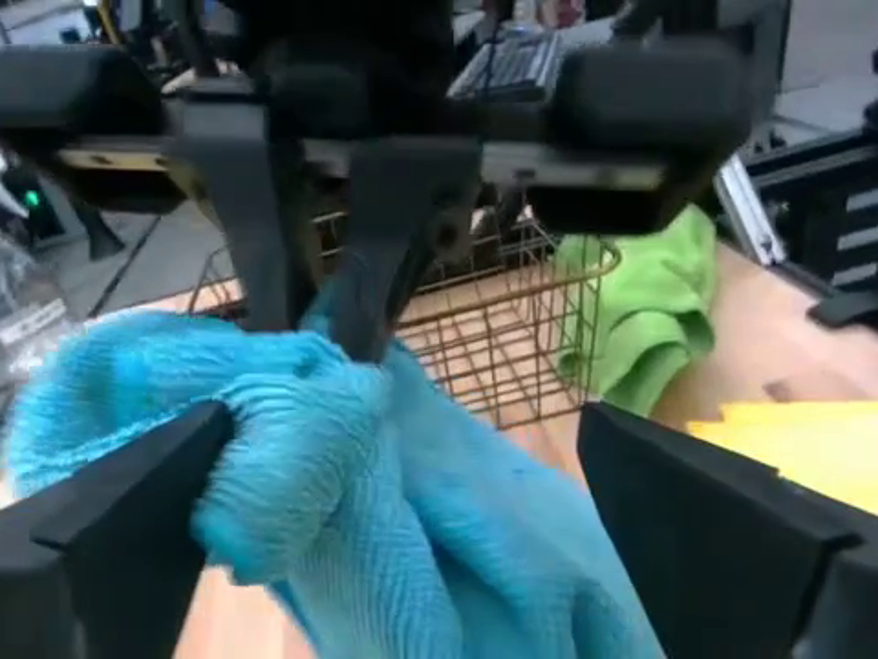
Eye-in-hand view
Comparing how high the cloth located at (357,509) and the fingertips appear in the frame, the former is lower.
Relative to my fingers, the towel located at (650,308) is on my right.
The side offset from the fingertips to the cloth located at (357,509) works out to 1.0 centimeters to the left.
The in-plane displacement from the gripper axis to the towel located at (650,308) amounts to 19.3 centimeters to the right and 6.7 centimeters down.
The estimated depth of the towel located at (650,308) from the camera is 40.9 centimeters.
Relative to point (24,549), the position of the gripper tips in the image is higher.
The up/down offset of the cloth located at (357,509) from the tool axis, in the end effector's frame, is 1.3 centimeters down.
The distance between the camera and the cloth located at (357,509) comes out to 11.0 centimeters.
